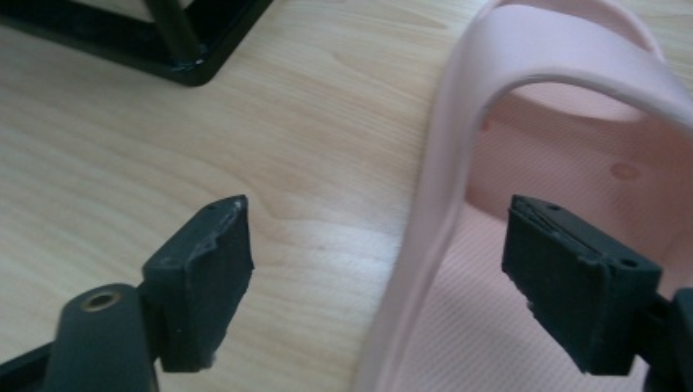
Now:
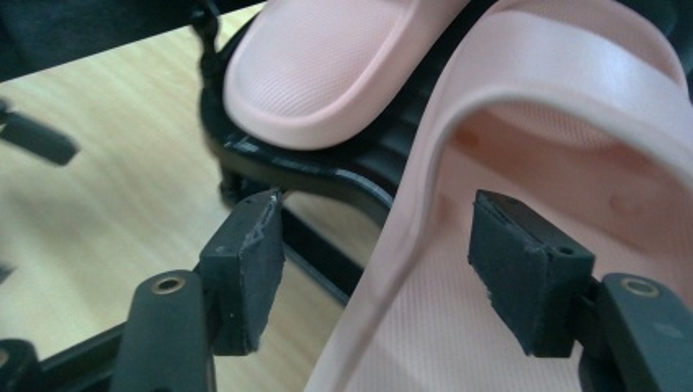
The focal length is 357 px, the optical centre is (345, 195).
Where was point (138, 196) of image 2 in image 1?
out of view
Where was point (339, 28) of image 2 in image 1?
out of view
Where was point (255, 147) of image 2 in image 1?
out of view
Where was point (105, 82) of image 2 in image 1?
out of view
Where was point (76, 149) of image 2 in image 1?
out of view
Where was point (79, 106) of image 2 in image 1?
out of view
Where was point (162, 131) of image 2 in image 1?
out of view
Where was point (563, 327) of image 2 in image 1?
on the gripper
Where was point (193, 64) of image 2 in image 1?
out of view
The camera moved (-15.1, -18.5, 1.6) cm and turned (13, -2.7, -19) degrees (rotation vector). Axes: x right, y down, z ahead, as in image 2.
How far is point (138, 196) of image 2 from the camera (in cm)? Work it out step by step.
In image 1: out of view, so can't triangulate
Estimated depth ≈ 28.9 cm
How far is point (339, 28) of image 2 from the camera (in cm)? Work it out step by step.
In image 1: out of view, so can't triangulate
Estimated depth ≈ 18.0 cm
